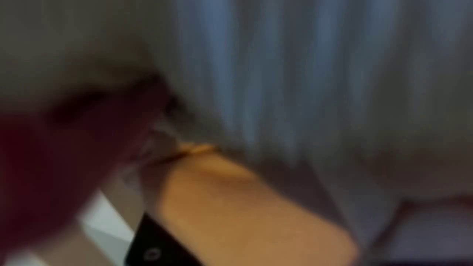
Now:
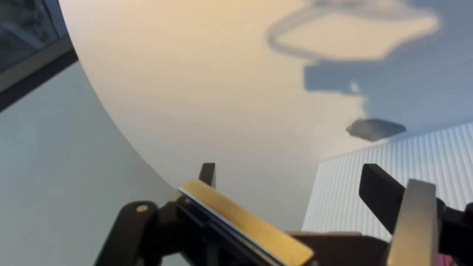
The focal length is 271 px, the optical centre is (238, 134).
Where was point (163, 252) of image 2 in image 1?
on the gripper
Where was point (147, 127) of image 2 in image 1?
out of view
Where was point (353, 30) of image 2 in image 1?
out of view
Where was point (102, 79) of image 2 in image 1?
out of view
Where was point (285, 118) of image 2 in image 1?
out of view
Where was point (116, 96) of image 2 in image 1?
out of view
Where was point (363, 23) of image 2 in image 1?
out of view
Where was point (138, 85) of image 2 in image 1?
out of view
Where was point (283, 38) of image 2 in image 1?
out of view
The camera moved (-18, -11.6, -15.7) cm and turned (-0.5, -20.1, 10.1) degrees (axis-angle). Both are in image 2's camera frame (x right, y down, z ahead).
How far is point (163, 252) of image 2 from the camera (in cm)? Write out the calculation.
Same point in image 1: it moves with the camera, so can't triangulate
Depth ≈ 10.9 cm
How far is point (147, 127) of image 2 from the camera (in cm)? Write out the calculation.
Same point in image 1: out of view, so can't triangulate
Depth ≈ 58.4 cm
